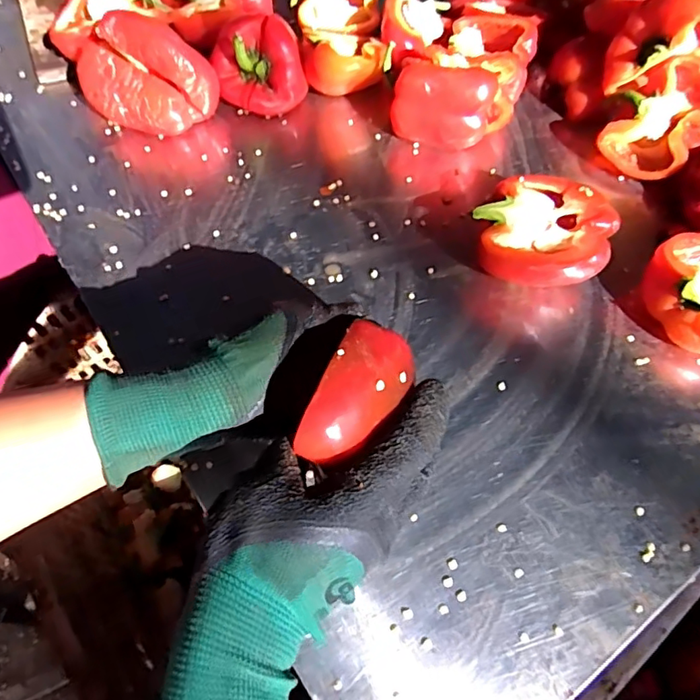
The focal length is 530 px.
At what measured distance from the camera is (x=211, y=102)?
50.2 cm

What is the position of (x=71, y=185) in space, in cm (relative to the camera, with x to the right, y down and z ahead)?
(-24.8, -14.6, 47.4)

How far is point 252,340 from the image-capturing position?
287mm

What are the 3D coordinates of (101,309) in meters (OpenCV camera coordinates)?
(-0.192, -0.032, 0.413)

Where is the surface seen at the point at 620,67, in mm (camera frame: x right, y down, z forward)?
(241, -252, 476)

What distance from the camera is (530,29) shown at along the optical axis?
516 mm

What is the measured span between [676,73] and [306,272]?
1.216 ft

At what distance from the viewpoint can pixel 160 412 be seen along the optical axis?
266mm

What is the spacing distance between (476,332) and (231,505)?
248 millimetres

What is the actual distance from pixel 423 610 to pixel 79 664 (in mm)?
250

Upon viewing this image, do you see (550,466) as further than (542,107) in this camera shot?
No

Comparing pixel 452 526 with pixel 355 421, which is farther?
pixel 452 526

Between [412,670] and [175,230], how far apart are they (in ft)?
1.203

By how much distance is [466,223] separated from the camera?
1.520 ft

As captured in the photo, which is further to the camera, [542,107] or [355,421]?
[542,107]

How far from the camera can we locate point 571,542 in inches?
13.10

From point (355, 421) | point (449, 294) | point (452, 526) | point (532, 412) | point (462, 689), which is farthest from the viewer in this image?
point (449, 294)

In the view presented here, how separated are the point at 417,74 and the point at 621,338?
28.0cm

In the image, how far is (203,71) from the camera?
0.487 m

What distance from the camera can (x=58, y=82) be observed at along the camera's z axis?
54.2cm

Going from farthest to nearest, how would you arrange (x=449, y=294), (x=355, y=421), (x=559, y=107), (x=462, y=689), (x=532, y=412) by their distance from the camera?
(x=559, y=107) > (x=449, y=294) > (x=532, y=412) > (x=462, y=689) > (x=355, y=421)

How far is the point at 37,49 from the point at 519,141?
19.68 inches

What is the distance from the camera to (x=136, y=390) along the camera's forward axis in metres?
0.270
